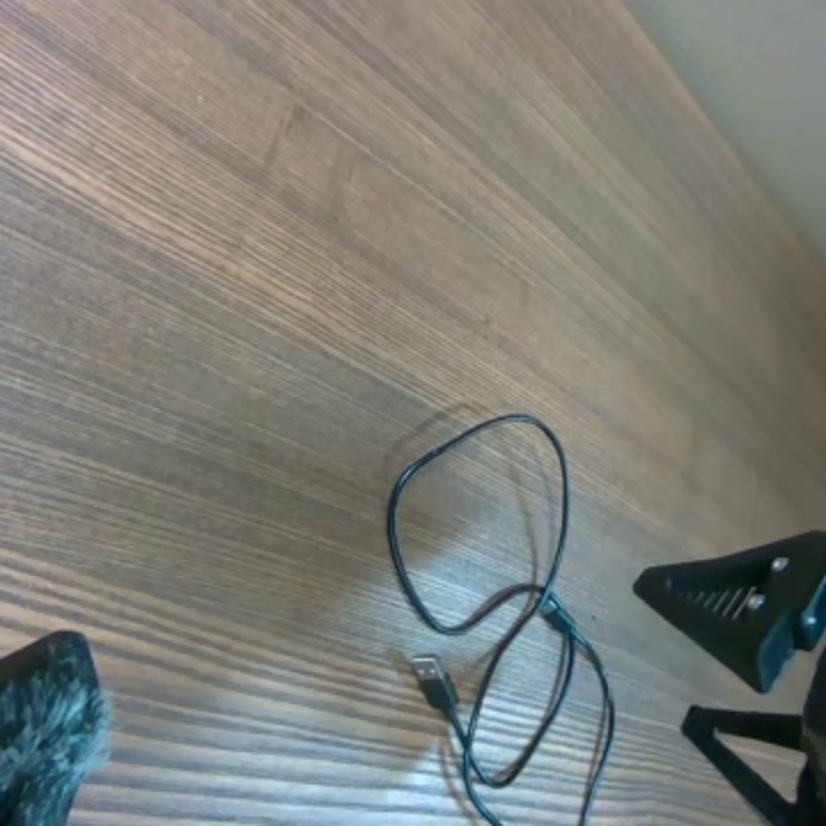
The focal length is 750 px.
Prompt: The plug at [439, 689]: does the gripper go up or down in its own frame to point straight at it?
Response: In the gripper's frame, pointing straight at the plug at [439, 689] requires the gripper to move down.

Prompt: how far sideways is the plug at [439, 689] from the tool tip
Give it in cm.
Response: Laterally, the plug at [439, 689] lies away from the gripper tips by 1.1 cm to the left.

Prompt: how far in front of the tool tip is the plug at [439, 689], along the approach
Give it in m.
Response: Along the gripper's pointing direction, the plug at [439, 689] lies ahead of the fingertips by 0.188 m.

